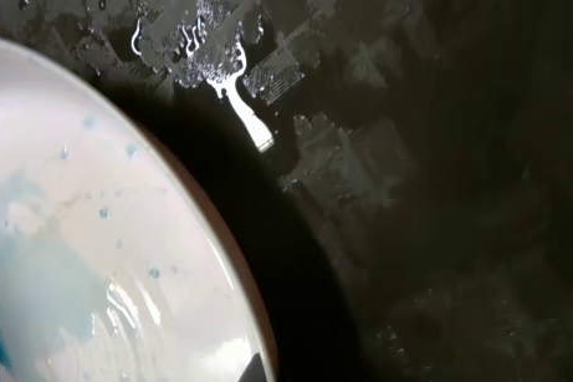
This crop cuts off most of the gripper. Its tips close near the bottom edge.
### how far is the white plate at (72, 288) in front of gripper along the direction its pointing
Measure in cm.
2.9 cm or so.

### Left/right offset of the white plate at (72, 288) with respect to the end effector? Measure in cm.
6.2 cm to the left, roughly.

